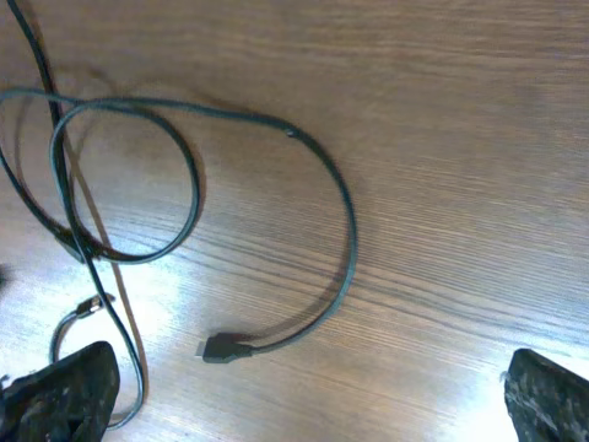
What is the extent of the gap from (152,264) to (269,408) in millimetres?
164

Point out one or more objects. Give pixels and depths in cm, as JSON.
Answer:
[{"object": "plug", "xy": [225, 350], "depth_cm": 34.0}]

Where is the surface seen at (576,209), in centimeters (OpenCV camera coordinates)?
(17.5, -0.7, 23.6)

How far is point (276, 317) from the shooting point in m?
0.328

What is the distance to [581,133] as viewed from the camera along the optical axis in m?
0.227

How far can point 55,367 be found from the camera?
3.12 inches

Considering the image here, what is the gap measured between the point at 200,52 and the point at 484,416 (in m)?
0.344

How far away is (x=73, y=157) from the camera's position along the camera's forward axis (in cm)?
37.0

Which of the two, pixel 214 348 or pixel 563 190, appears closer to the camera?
pixel 563 190

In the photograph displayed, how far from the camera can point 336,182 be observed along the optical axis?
28.5cm

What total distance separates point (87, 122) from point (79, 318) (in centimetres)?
19.4

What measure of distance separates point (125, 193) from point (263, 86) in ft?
0.522

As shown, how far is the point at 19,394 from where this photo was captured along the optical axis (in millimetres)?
69

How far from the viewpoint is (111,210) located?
0.367 meters

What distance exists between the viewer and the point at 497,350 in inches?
10.63

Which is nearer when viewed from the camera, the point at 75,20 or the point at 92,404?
the point at 92,404

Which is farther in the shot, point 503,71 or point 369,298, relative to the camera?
point 369,298

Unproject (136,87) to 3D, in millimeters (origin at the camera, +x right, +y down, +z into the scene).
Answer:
(-128, -109, 331)
